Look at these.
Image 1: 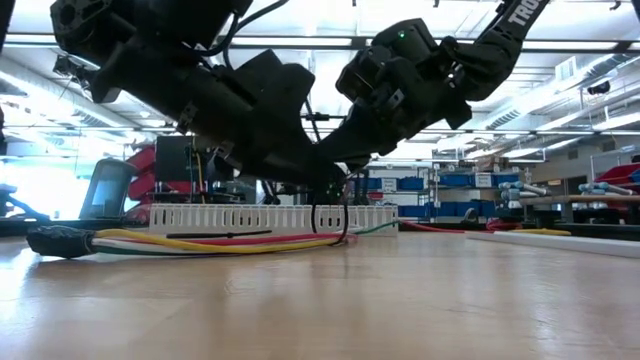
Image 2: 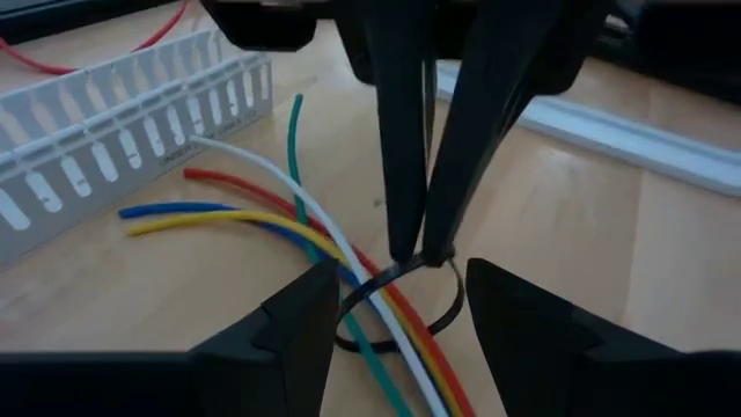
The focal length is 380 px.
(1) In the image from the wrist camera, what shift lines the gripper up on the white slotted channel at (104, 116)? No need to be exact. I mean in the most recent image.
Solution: Left: 6 inches, then up: 1 inch
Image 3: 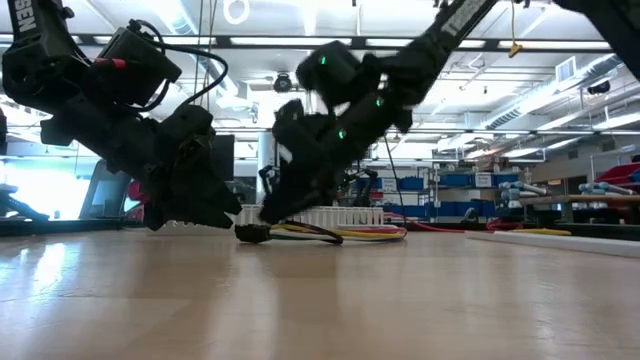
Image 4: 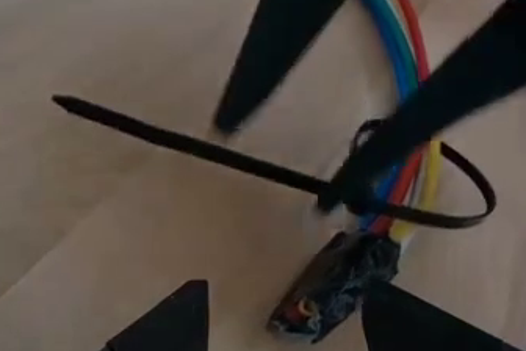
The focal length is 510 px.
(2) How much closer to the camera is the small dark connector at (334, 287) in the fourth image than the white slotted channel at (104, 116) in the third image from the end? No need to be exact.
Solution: 2 inches
